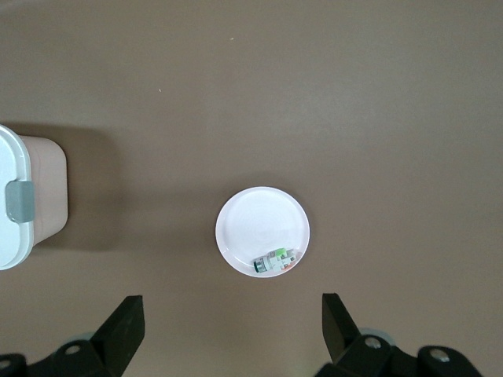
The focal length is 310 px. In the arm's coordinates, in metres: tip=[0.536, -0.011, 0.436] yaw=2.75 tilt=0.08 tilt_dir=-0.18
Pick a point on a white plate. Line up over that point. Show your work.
White plate: pixel (261, 220)
Where the gripper would land: (263, 190)
Error right in the image ≈ -0.004 m
Error up in the image ≈ -0.060 m
Image right, in the arm's axes = (cos(yaw), sin(yaw)) = (cos(2.75), sin(2.75)) = (-0.924, 0.382)
Image up, in the arm's axes = (-sin(yaw), cos(yaw)) = (-0.382, -0.924)
Move = error right × image right + error up × image up = -0.004 × (-0.924, 0.382) + (-0.060) × (-0.382, -0.924) = (0.027, 0.054) m
New position = tip + move = (0.536, -0.011) + (0.027, 0.054) = (0.563, 0.043) m
Length of the move = √(0.027² + 0.054²) = 0.060 m
Lined up already (within 0.02 m)? 0.060 ≥ 0.02, so no
